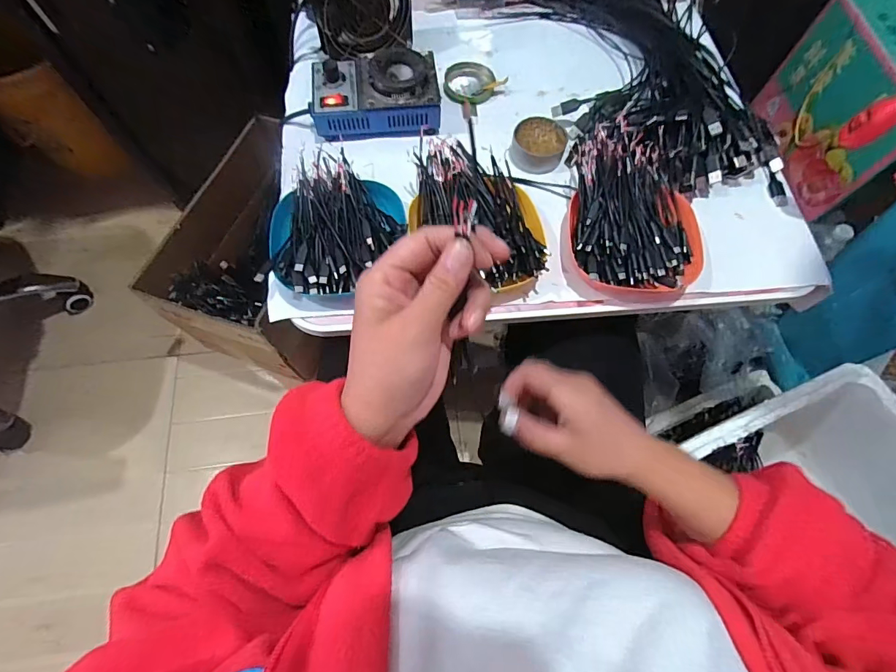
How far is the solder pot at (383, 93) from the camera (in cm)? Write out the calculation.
Edges: (312, 93), (440, 93)
Actual size ≈ 15.4 cm
Apparent size = 440 − 312 = 128 px
Focal length ≈ 440 px
Depth = focal length × actual size ÷ apparent size = 440 × 15.4 ÷ 128 = 52.9 cm
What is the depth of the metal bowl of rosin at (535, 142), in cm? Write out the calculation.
Edges: (510, 144), (567, 144)
Actual size ≈ 6.8 cm
Apparent size = 567 − 510 = 57 px
Depth = focal length × actual size ÷ apparent size = 440 × 6.8 ÷ 57 = 52.5 cm
